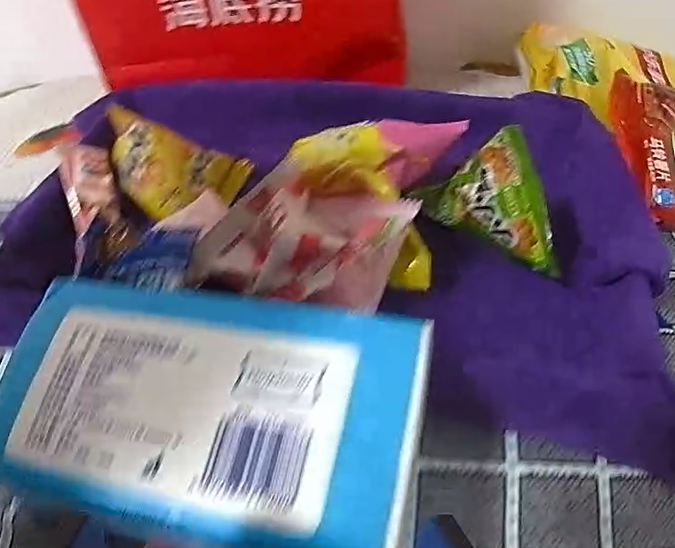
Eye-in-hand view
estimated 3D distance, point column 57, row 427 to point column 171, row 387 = 43 mm
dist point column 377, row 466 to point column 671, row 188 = 260 mm
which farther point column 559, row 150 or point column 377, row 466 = point column 559, row 150
